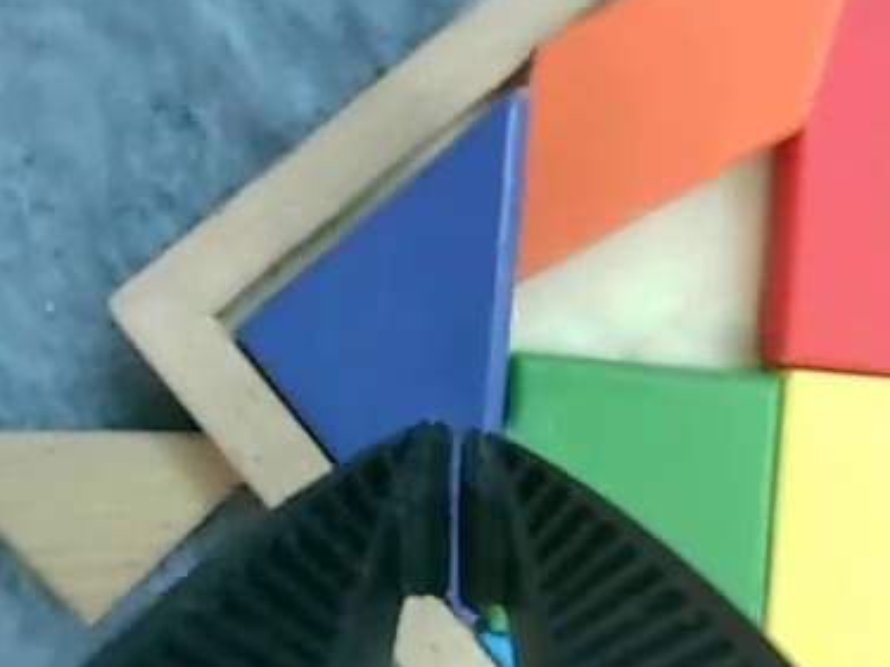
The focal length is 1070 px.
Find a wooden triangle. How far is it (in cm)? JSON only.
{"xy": [79, 502], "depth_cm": 14.1}
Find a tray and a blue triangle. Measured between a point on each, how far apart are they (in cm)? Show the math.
Tray: at (442, 51), depth: about 14.0 cm
Blue triangle: at (407, 305), depth: about 13.5 cm
Gap across the image: about 3.3 cm
Depth gap = 14.0 - 13.5 = 0.5 cm
Straight-line distance = sqrt(gap across the image^2 + depth gap^2) = sqrt(3.3^2 + 0.5^2) = 3.3 cm
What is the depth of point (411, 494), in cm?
11.1
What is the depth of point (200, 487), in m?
0.142
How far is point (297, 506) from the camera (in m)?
0.106
